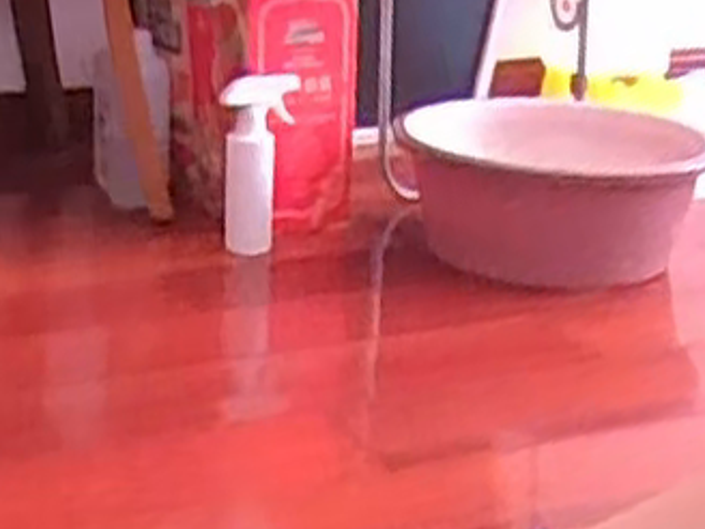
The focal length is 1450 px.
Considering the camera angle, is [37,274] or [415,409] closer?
[415,409]

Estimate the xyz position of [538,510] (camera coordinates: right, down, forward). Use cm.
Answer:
(12.8, 17.0, 103.5)

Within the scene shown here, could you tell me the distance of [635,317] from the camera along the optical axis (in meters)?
1.453

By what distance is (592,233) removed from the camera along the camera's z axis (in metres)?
1.528

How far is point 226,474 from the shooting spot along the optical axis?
107.1 cm

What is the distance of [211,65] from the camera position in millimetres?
1690

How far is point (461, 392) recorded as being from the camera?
1246mm

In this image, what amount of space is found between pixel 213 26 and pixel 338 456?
0.693 metres

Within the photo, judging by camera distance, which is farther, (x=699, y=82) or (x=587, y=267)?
(x=699, y=82)

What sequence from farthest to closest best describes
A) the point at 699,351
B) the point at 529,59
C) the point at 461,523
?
the point at 529,59, the point at 699,351, the point at 461,523

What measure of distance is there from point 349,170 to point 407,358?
1.449 feet

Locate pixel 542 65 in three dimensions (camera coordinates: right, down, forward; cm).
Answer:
(30.8, -32.4, 238.9)

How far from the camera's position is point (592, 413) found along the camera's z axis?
1210mm

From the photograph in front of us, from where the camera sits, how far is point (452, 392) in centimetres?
124.1

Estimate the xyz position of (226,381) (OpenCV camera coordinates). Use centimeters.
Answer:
(-11.0, 10.3, 127.4)

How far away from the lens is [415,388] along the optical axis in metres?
1.244

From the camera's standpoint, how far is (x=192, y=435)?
1.139m

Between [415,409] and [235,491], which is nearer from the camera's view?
[235,491]

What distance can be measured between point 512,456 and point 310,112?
0.618m

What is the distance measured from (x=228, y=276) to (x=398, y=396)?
14.09 inches

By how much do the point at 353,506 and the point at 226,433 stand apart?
0.155 m

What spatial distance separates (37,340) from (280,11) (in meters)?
0.479

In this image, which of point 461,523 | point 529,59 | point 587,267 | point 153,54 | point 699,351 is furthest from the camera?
point 529,59
